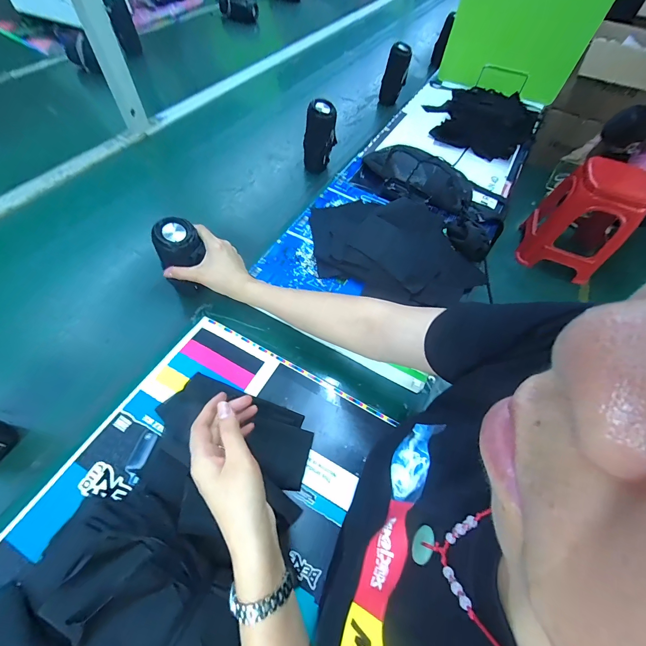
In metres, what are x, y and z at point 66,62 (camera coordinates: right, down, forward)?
(-0.739, -0.752, 0.906)

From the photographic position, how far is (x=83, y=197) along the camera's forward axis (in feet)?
2.152

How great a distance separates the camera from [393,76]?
898 mm

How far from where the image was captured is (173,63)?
1.351m

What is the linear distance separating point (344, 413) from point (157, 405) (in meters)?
0.266

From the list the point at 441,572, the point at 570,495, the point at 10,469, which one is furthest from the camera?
the point at 10,469

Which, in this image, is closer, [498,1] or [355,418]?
[355,418]

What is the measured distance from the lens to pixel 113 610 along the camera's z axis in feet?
0.906

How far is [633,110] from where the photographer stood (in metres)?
1.208

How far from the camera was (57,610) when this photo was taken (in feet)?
0.883

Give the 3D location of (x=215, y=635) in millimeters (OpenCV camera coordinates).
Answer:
(-101, 292, 294)

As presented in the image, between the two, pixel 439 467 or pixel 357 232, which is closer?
pixel 439 467

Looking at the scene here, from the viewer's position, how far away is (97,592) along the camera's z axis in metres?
0.278

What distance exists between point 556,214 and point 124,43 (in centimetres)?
167.1

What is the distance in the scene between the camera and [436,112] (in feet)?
2.996

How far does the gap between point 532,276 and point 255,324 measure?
1.495m

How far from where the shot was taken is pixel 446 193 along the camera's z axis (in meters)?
0.694

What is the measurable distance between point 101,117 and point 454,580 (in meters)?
1.465

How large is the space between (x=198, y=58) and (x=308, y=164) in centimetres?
107.4

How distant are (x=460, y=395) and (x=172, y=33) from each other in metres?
1.683

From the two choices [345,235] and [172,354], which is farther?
[345,235]

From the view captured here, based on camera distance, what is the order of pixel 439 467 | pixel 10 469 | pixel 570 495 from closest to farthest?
pixel 570 495 < pixel 439 467 < pixel 10 469

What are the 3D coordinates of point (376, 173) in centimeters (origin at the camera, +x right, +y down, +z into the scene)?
(12.8, -36.1, 76.0)
